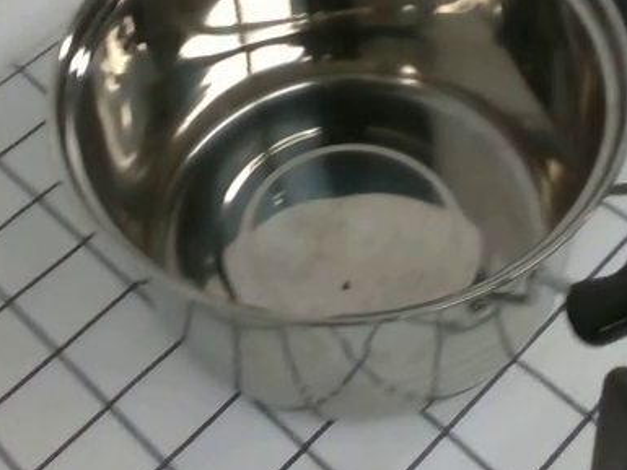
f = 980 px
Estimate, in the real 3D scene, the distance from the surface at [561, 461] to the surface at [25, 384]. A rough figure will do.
26 centimetres.
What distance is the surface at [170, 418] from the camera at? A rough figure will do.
47 centimetres.
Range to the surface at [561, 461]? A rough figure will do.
44 centimetres.
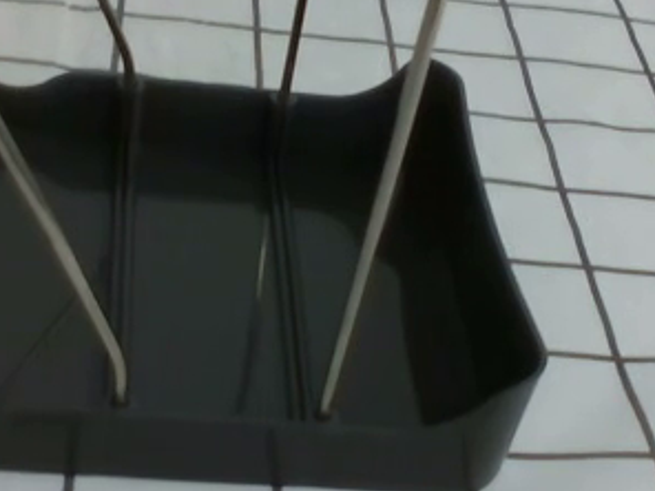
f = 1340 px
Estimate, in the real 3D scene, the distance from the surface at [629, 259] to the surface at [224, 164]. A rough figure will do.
13 centimetres.
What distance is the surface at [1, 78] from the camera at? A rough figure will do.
43 centimetres.
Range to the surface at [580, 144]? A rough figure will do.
47 centimetres.
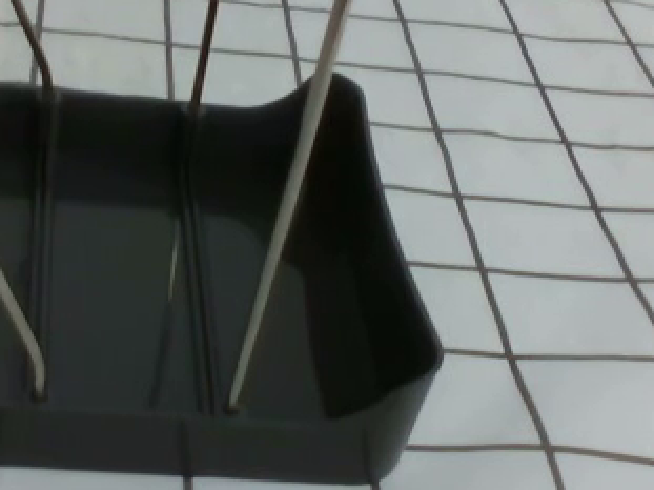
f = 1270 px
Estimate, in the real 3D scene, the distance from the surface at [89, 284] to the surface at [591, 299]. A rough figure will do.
16 centimetres.
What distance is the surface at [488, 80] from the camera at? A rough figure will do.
51 centimetres.
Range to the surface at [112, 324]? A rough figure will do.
36 centimetres.
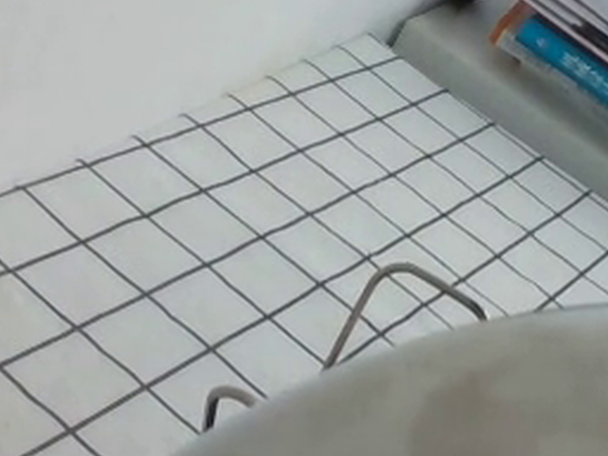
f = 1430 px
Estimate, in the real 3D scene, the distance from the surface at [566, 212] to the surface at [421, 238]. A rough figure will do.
16 centimetres.
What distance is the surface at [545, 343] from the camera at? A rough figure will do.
19 centimetres.
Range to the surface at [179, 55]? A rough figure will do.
73 centimetres.
